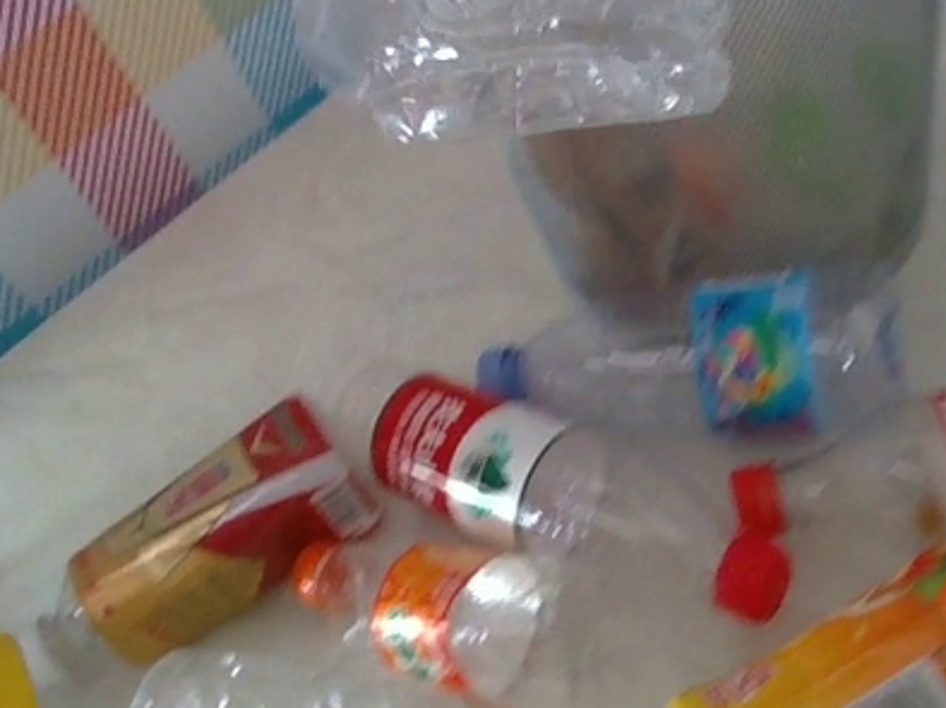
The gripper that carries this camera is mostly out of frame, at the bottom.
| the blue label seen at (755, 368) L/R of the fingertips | Right |
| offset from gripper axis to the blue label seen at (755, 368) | Right: 0.108 m, down: 0.116 m |
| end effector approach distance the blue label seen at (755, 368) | 0.273 m |
